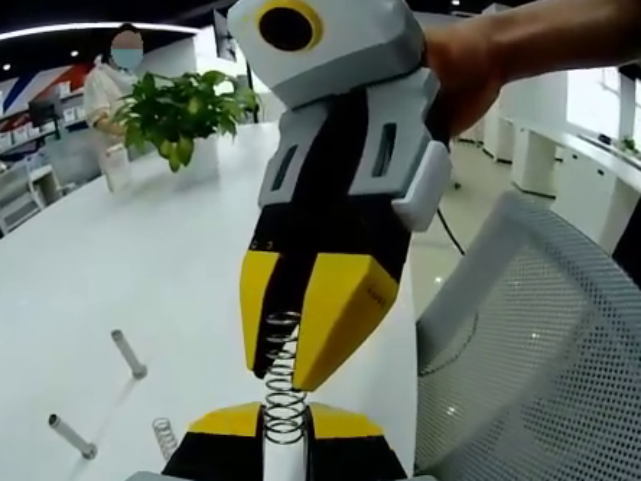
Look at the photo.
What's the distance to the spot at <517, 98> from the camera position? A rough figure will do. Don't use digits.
three hundred sixty-seven centimetres
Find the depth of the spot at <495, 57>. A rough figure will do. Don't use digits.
fifteen centimetres
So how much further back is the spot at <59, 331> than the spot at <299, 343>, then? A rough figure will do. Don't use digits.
nineteen centimetres
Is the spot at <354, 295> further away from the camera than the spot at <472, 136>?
no
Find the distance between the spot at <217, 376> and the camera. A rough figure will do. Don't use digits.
twenty-five centimetres
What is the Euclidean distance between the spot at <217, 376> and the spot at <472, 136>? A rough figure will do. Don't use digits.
five hundred ninety-nine centimetres
